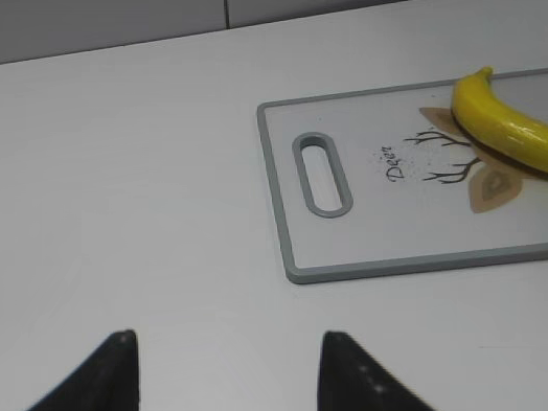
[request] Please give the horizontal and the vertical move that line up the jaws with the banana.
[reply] right by 23.9 cm / up by 0.2 cm
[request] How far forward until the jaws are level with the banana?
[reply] 34.4 cm
